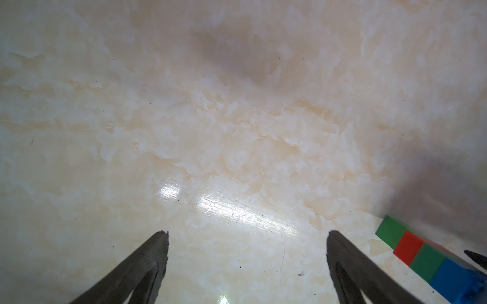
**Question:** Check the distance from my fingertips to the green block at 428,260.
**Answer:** The gap is 21.7 centimetres.

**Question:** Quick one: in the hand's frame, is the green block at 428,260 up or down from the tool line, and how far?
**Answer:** Move the gripper 9.0 centimetres down.

